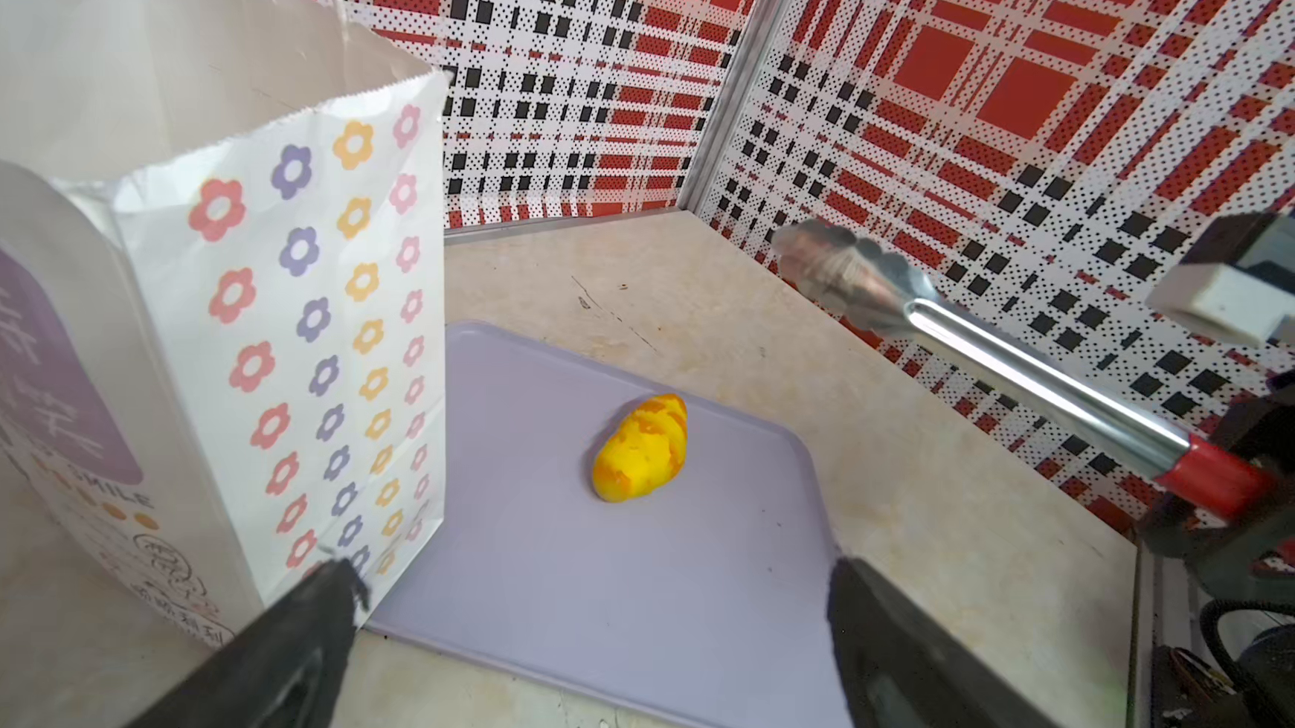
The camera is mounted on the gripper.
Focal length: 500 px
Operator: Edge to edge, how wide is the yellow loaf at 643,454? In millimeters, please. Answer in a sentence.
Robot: The estimated width of the yellow loaf at 643,454 is 57 millimeters.
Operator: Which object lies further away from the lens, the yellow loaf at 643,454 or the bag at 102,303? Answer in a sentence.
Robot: Ranking the yellow loaf at 643,454 and the bag at 102,303 by depth, the farther comes out as the yellow loaf.
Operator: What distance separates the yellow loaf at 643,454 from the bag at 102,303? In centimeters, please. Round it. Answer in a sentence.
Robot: A string stretched from the yellow loaf at 643,454 to the bag at 102,303 would measure 35 centimeters.
